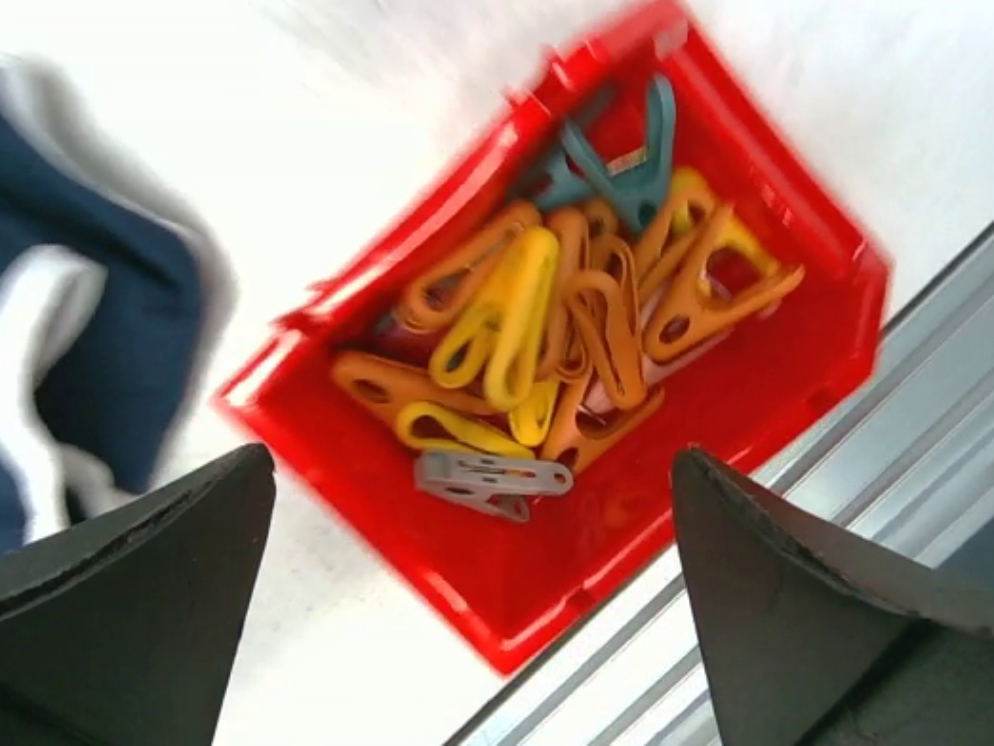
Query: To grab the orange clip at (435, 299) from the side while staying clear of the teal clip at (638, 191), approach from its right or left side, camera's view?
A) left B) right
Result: A) left
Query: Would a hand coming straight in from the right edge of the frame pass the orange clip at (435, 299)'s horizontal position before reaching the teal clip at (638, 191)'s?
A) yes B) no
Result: B) no
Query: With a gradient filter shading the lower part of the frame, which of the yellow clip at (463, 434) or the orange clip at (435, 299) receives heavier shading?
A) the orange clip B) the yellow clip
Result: B) the yellow clip
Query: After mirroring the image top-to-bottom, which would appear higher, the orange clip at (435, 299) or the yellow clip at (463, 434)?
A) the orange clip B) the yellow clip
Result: B) the yellow clip
